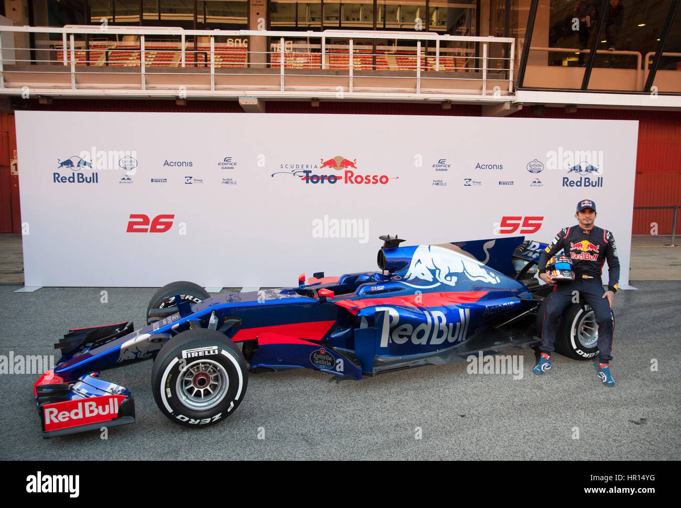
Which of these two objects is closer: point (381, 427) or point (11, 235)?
point (381, 427)

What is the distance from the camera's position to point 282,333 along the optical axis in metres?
4.48

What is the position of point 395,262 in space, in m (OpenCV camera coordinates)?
(0.56, 0.09, 5.15)

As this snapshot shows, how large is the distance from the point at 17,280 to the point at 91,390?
21.9 feet

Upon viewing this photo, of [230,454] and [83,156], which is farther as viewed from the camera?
[83,156]

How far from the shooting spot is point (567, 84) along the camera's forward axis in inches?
527

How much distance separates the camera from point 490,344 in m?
4.81

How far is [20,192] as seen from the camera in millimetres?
8078

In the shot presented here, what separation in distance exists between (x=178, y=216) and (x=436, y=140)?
4.42 metres

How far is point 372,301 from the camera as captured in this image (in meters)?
4.57

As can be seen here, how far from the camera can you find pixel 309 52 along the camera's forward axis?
47.1ft

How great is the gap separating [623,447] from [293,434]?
7.44 ft

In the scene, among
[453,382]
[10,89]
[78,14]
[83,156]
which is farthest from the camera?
[78,14]

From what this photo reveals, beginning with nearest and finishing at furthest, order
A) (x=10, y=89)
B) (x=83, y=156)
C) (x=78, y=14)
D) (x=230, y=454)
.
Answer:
1. (x=230, y=454)
2. (x=83, y=156)
3. (x=10, y=89)
4. (x=78, y=14)

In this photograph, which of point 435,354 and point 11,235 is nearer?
point 435,354

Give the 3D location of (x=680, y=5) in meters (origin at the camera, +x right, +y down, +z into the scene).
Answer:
(8.50, -6.20, 12.48)

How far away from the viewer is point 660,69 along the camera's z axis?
536 inches

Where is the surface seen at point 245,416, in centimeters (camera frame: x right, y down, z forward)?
(-74, 126, 387)

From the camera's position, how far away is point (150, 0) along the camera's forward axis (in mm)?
15383

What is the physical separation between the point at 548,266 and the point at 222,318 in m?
3.16

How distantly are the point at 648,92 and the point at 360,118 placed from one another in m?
9.99

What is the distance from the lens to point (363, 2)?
1545cm
